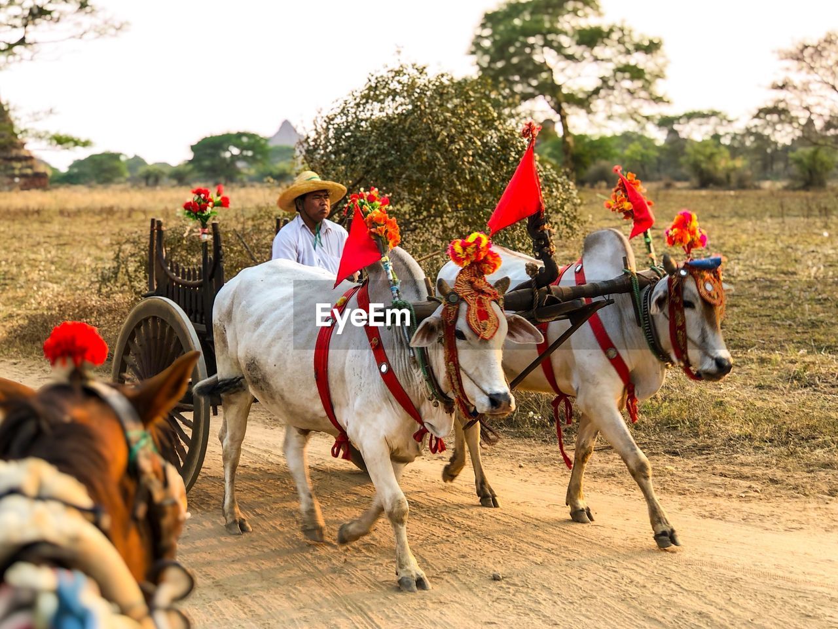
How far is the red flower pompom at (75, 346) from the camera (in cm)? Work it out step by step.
Edges: (43, 346), (108, 346)
Real size: about 17.1 cm
Size in the image = 108 - 43 = 65 px
Focal length: about 920 px
Depth = focal length * real size / size in the image = 920 * 17.1 / 65 = 242.0 cm
